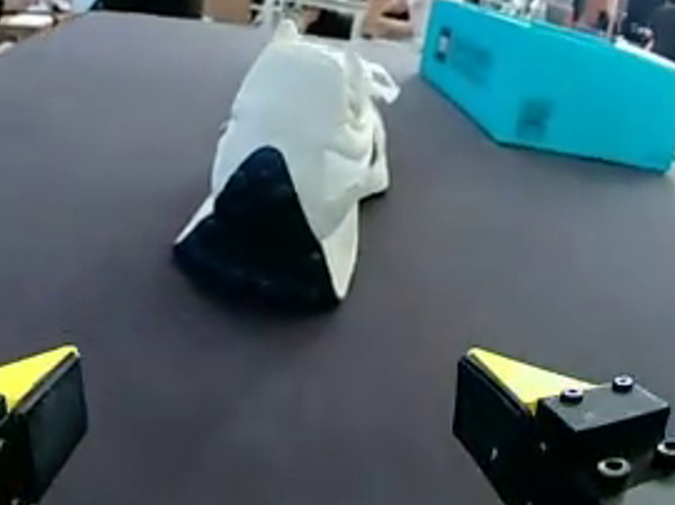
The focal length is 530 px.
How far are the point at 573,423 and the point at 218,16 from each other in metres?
2.997

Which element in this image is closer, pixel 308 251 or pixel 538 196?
pixel 308 251

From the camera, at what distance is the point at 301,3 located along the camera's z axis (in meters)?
2.564

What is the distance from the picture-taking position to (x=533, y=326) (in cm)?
28.6

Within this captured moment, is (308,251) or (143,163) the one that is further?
(143,163)

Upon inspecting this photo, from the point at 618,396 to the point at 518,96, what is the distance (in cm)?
54.0

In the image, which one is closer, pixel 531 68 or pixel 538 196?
pixel 538 196

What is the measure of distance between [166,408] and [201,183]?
20.2cm

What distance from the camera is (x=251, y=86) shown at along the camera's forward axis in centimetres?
22.3

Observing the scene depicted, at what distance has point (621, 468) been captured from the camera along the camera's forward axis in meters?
0.066

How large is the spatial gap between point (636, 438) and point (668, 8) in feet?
19.853

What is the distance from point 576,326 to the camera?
292 millimetres

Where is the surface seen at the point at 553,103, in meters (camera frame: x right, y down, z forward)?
(0.258, -0.164, 0.565)

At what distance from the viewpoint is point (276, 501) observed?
0.547 ft

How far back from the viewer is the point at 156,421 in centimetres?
18.3

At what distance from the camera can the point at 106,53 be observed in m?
0.633

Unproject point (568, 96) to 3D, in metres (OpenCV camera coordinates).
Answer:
(0.279, -0.173, 0.563)

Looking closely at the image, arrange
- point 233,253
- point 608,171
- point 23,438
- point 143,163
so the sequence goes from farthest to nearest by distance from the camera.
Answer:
point 608,171
point 143,163
point 233,253
point 23,438

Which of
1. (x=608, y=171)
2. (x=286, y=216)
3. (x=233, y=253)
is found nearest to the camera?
(x=286, y=216)

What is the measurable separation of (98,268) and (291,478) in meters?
0.148

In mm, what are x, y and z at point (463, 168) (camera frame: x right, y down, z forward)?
(121, -77, 489)

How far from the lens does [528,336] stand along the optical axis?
277 mm

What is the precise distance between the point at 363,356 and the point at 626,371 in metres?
0.153
